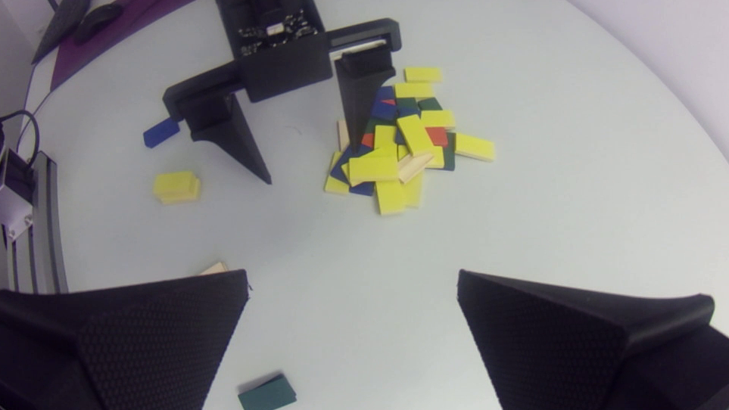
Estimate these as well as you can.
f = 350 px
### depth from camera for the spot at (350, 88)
Roughly 219 mm.

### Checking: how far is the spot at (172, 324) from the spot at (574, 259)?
They're about 321 mm apart.

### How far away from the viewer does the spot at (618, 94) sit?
Around 373 mm.

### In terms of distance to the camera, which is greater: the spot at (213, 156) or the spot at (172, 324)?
The spot at (213, 156), by depth.

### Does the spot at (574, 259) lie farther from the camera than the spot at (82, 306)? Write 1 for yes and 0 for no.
1

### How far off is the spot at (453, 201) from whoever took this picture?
307 mm or so.

